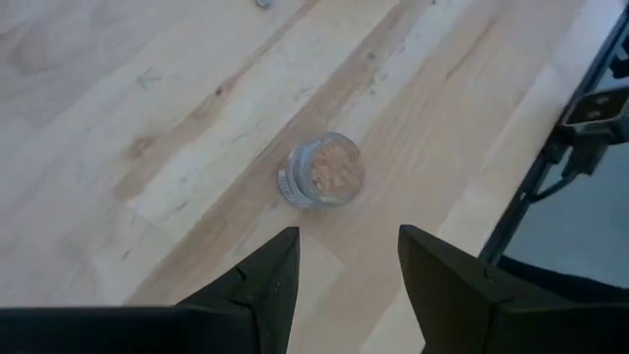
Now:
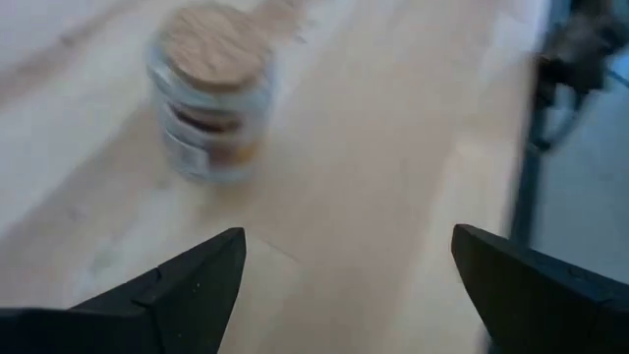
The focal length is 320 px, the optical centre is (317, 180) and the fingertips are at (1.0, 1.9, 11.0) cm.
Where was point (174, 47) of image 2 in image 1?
[316, 173]
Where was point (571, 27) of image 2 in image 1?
[592, 109]
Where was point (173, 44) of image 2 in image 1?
[316, 171]
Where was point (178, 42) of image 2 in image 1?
[319, 171]
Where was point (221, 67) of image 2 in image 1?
[339, 187]
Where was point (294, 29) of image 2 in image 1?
[370, 84]
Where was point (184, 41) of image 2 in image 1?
[322, 170]
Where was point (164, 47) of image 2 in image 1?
[311, 172]
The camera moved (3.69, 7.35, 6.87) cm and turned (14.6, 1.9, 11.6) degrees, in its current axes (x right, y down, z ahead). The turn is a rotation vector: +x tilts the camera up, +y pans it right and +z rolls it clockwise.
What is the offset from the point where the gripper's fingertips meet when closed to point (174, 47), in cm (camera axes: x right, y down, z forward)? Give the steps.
In image 1: (316, 173)
Lens distortion: small
Without the rotation = (316, 173) rotated by (-14.6, -1.9, -11.6) degrees = (312, 257)
Parallax in y = 257 − 47 = 210 px
Pixels from centre = 257 − 180 = 77 px
Depth = (focal length × move down − pixels from centre × move ahead) ÷ parallax = (320 × 7.35 − 77 × 6.87) ÷ 210 = (2352 − 528.99) ÷ 210 = 1823.01 ÷ 210 = 8.7 cm
Right of the camera = (x − centre x) × depth ÷ focal length = (174 − 317) × 8.7 ÷ 320 = -3.9 cm
Down from the camera = (y − centre y) × depth ÷ focal length = (47 − 180) × 8.7 ÷ 320 = -3.6 cm
Offset = (right, down, depth) − fingertips = (-3.9, -3.6, 8.7) − (1.0, 1.9, 11.0) = (-4.9, -5.5, -2.3) cm
Between the fingers? no
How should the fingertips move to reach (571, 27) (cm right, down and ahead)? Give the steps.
In image 1: (592, 109)
Lens distortion: small
Without the rotation = (592, 109) rotated by (-14.6, -1.9, -11.6) degrees = (553, 143)
Parallax in y = 143 − 27 = 116 px
Pixels from centre = 143 − 180 = -37 px
Depth = (focal length × move down − pixels from centre × move ahead) ÷ parallax = (320 × 7.35 − (-37) × 6.87) ÷ 116 = (2352 − (-254.19)) ÷ 116 = 2606.19 ÷ 116 = 22.5 cm
Right of the camera ≈ 18.2 cm
Down from the camera ≈ -10.9 cm
Offset = (right, down, depth) − fingertips = (18.2, -10.9, 22.5) − (1.0, 1.9, 11.0) = (17.2, -12.8, 11.5) cm
Between the fingers? no
